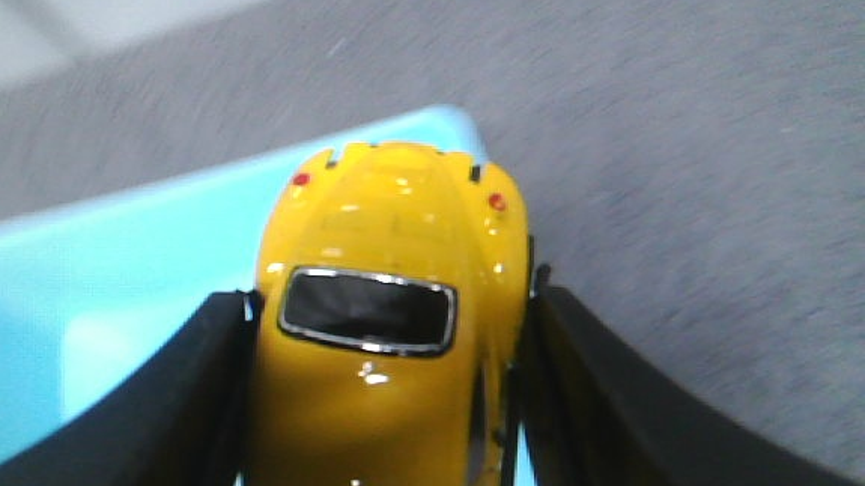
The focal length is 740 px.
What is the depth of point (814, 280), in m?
0.349
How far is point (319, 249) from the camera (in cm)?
11.2
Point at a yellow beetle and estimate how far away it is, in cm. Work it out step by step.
Position in the image: (394, 261)
Edges: (258, 347), (509, 363)
Size in the image = √((509 - 258)² + (363 - 347)²) = 252 px
Real size ≈ 3.9 cm
Depth = focal length × real size / size in the image = 740 × 3.9 / 252 = 11.5 cm
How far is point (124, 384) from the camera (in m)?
0.087
